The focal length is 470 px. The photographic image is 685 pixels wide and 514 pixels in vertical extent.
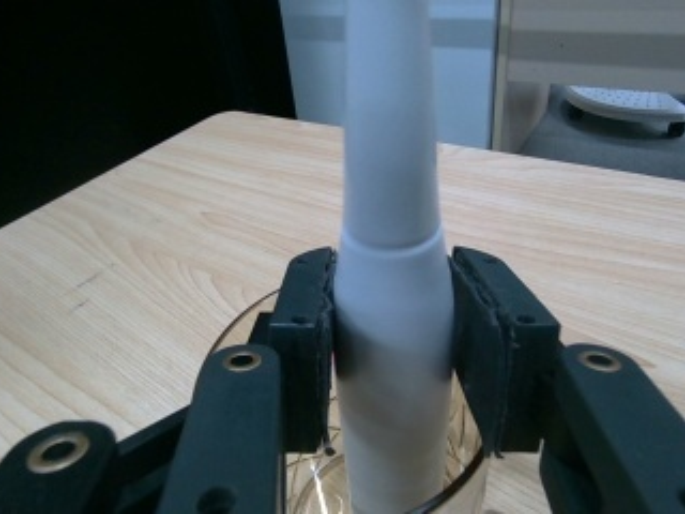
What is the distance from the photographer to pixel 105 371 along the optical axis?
0.859 feet

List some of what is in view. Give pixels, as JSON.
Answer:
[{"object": "cup", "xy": [247, 322]}, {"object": "handle", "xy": [390, 215]}]

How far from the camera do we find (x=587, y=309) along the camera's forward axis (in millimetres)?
248

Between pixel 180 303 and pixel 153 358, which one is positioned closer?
pixel 153 358

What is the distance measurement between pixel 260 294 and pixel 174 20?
131.5cm

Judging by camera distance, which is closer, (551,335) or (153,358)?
(551,335)

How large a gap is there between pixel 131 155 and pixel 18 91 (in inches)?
12.43

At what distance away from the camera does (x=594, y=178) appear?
34.6 centimetres

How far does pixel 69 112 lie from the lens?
1.153 metres

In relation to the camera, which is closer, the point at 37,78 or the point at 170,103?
the point at 37,78

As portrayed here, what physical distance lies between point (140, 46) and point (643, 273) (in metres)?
1.358

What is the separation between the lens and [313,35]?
147.5cm

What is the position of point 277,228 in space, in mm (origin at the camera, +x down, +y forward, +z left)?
(-22, 351, 49)

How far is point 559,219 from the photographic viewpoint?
0.313m

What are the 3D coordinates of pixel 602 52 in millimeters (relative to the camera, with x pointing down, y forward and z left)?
(-492, 1100, -626)

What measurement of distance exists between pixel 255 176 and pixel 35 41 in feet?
3.199

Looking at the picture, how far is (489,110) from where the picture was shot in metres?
1.309

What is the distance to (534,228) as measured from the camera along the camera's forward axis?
0.309m
